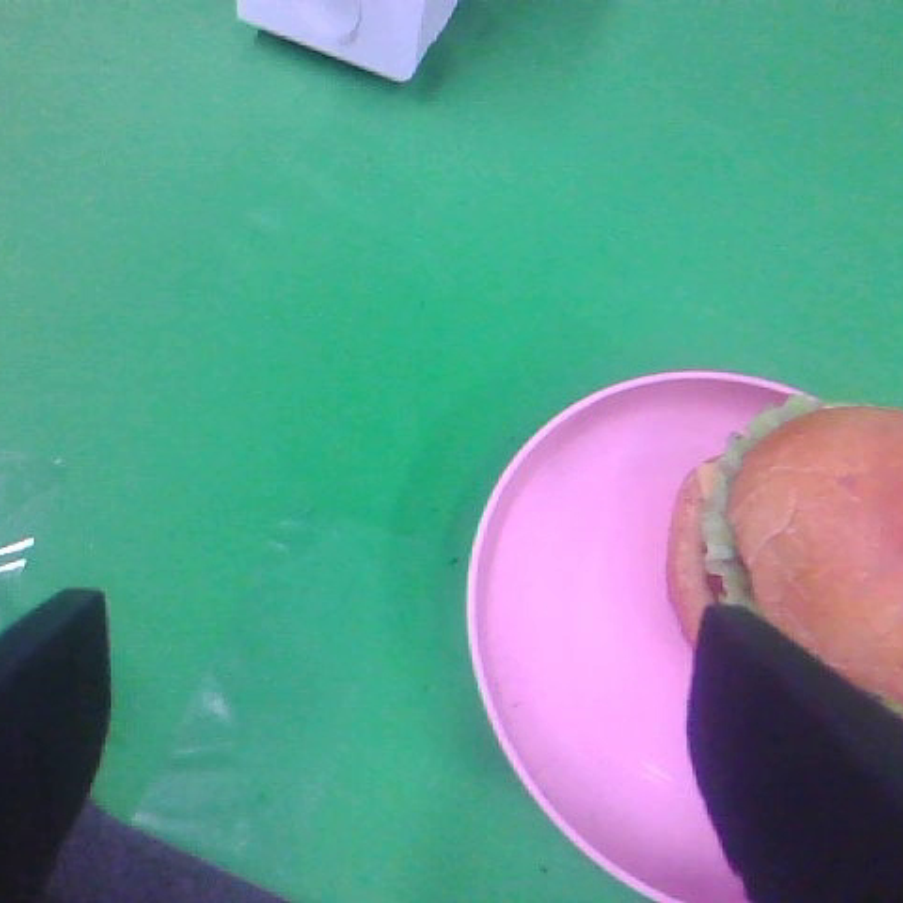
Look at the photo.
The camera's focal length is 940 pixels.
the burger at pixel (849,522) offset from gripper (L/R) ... Right 141 mm
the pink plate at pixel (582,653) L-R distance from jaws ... Right 70 mm
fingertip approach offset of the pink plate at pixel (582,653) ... 205 mm
